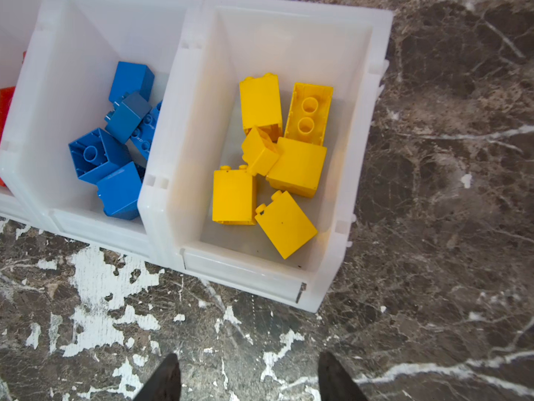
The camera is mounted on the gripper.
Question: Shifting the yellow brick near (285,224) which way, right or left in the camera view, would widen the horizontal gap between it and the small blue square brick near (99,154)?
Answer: right

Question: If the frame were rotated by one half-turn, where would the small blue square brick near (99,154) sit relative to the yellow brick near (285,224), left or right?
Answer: right

